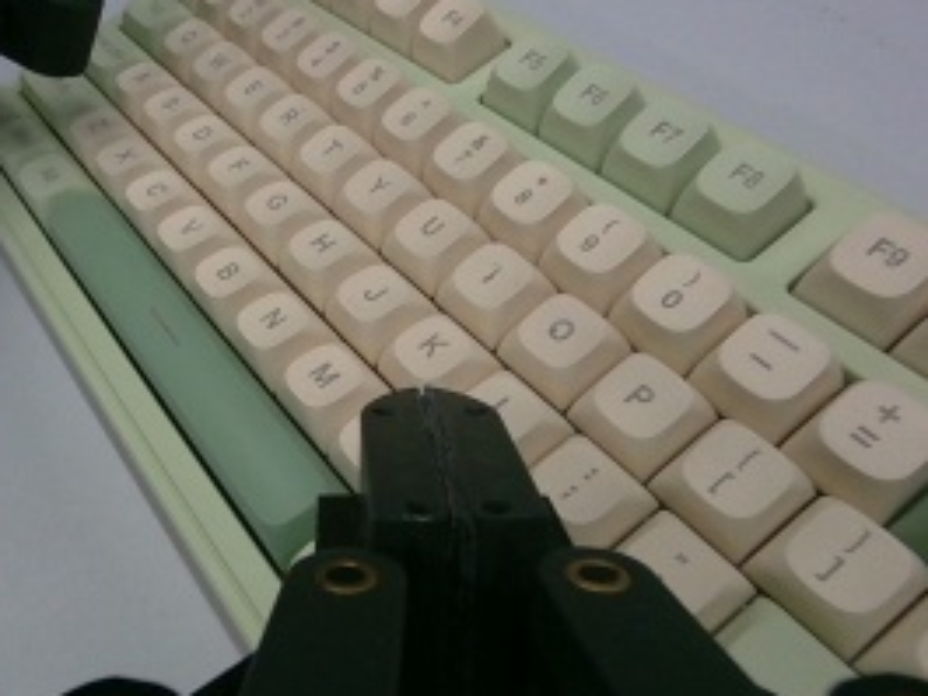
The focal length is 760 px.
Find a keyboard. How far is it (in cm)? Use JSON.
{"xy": [348, 197], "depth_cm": 17.0}
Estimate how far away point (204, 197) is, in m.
0.19
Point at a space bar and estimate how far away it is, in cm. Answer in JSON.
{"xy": [260, 459], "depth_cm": 13.9}
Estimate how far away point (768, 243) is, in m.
0.14
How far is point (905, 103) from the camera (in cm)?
19.5
